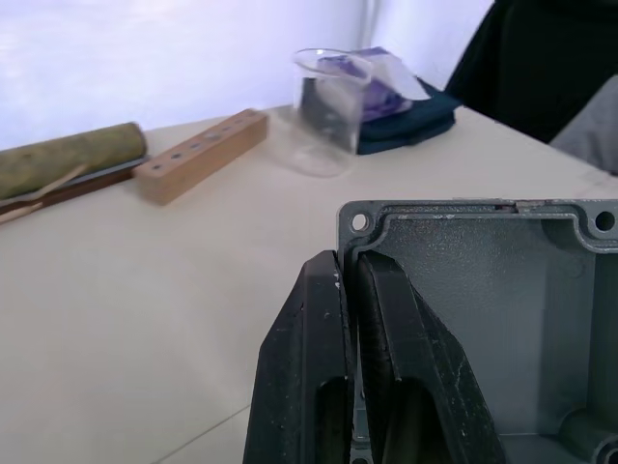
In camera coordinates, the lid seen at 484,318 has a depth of 10.7 cm.
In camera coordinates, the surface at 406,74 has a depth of 50.9 cm.
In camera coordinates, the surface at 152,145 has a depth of 44.7 cm.
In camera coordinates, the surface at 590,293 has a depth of 10.6 cm.
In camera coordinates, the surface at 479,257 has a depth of 10.4 cm.
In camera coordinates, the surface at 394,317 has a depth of 6.5 cm.
